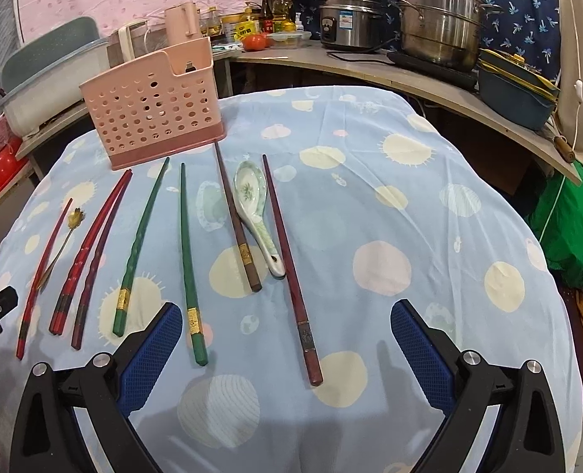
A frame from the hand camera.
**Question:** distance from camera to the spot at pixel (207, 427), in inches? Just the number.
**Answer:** 4.4

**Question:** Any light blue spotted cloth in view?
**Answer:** yes

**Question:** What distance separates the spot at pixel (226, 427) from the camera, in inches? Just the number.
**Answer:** 4.4

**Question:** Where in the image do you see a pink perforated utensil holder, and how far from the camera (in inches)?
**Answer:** (152, 103), 10.3 in

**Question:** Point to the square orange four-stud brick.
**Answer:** no square orange four-stud brick in this image

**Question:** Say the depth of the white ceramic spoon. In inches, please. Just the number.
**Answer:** 8.5

